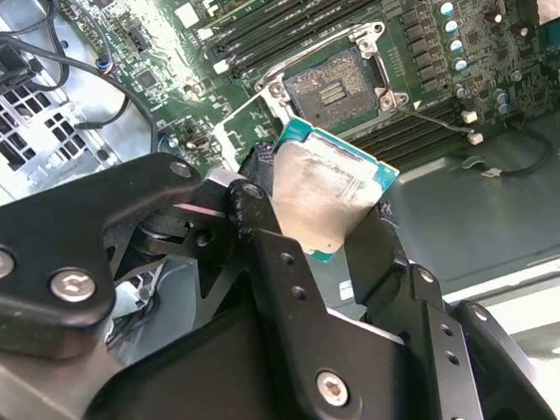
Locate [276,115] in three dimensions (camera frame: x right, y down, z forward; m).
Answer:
(-0.003, -0.072, 0.302)

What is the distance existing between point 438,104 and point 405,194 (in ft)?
0.24

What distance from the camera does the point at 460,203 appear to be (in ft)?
0.93

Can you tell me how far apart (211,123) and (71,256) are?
269 millimetres

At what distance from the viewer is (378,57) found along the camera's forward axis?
0.28 metres

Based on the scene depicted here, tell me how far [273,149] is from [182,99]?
7.88 inches

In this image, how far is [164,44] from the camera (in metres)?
0.29

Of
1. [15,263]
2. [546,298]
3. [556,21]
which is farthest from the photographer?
[556,21]

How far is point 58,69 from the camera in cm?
31.4

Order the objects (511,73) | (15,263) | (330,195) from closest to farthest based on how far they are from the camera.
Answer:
(15,263) → (330,195) → (511,73)

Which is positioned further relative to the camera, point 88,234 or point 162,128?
point 162,128

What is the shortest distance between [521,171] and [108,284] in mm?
290

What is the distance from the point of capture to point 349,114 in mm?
310

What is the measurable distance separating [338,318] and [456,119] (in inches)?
10.59

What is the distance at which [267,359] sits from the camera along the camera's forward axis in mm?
69

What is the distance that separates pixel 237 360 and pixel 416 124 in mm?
287

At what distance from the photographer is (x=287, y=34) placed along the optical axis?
0.28 m

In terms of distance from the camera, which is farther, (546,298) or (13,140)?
(13,140)

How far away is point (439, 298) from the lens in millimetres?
109

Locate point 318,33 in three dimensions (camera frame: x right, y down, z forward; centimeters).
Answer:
(2.7, -12.4, 27.8)

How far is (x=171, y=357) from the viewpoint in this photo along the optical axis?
6.2 centimetres

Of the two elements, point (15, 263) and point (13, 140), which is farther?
point (13, 140)

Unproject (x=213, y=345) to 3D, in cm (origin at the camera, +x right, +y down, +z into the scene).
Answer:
(-1.1, 2.3, 6.7)
